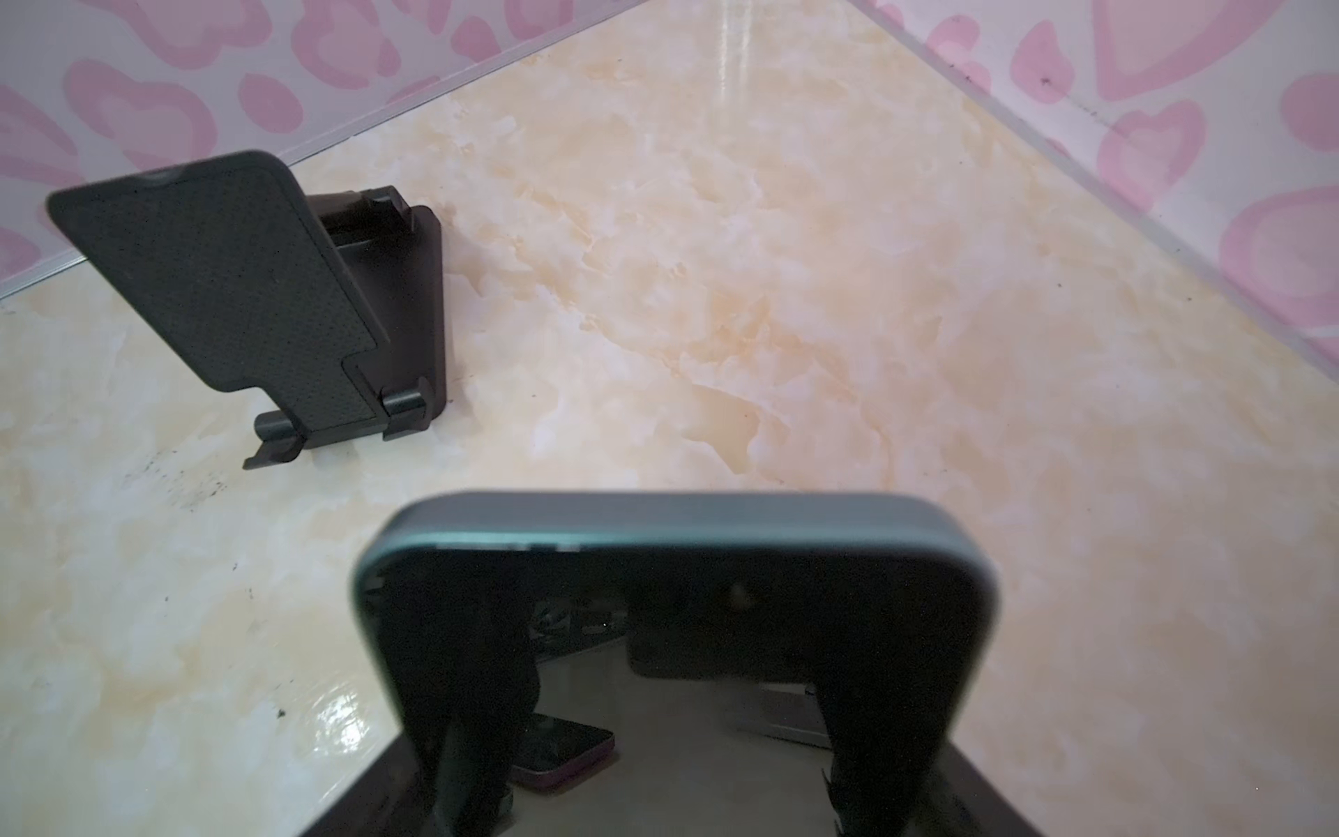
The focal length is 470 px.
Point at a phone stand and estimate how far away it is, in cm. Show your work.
Position in the image: (286, 286)
Endpoints: (230, 155), (294, 458)
Size in the image = √((294 − 230)² + (458 − 155)²) = 310 px
Real size ≈ 10.6 cm
Distance from the camera = focal length × real size ÷ size in the image = 470 × 10.6 ÷ 310 = 16.1 cm
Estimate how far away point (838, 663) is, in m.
0.056
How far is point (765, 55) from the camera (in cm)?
28.8
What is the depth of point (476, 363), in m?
0.221
